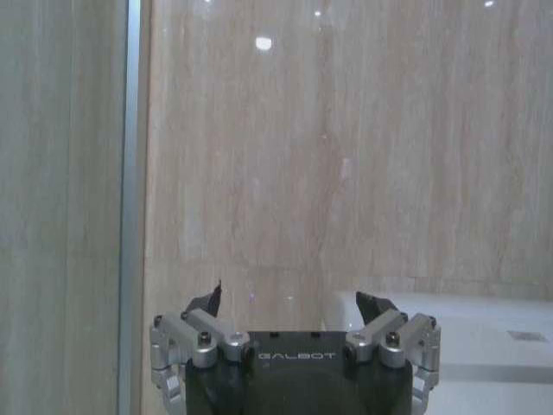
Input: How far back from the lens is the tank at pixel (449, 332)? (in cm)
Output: 32.8 cm
